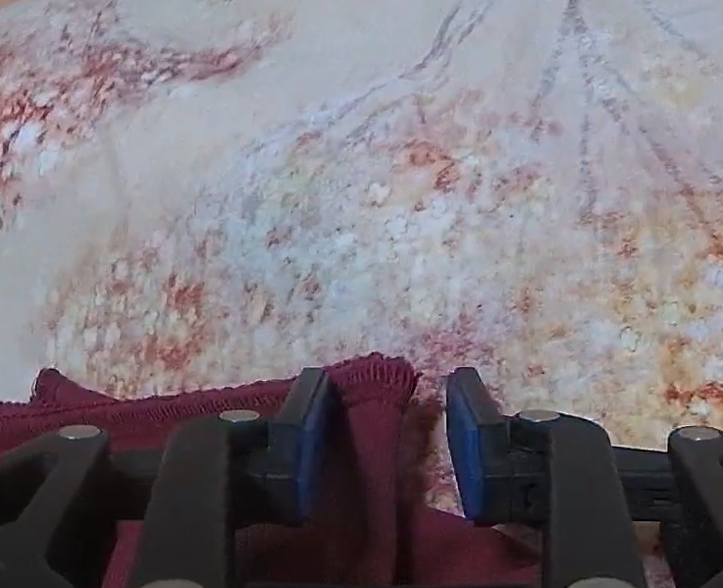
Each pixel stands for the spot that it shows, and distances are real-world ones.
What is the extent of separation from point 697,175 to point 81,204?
197 millimetres

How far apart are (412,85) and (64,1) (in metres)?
0.255

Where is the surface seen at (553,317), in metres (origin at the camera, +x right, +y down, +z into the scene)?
(0.046, 0.006, 0.173)

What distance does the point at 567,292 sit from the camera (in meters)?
0.175

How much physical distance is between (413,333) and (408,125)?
0.065 m

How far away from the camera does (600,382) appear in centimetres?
16.4

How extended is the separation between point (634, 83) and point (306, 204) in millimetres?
103

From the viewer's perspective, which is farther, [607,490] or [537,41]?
[537,41]

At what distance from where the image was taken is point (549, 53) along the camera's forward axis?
8.40 inches

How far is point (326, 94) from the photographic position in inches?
8.97

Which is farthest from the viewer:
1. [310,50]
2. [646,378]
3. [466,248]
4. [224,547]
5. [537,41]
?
[310,50]

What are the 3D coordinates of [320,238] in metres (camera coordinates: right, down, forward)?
(-0.011, -0.015, 0.198)

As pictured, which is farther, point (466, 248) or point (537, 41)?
point (537, 41)

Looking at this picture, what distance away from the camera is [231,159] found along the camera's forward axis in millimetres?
221

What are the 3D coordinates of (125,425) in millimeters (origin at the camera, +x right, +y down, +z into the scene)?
(-59, 34, 176)

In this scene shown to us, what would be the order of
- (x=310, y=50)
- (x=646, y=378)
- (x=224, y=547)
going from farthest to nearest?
1. (x=310, y=50)
2. (x=646, y=378)
3. (x=224, y=547)

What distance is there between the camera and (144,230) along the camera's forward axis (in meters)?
0.226

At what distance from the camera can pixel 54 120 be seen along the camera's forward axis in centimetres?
25.8

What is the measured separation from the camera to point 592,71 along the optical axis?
8.08 inches

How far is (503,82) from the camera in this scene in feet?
0.692

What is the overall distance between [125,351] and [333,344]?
0.233 feet

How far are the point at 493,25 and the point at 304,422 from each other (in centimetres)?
16.8

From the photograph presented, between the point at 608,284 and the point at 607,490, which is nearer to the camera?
the point at 607,490
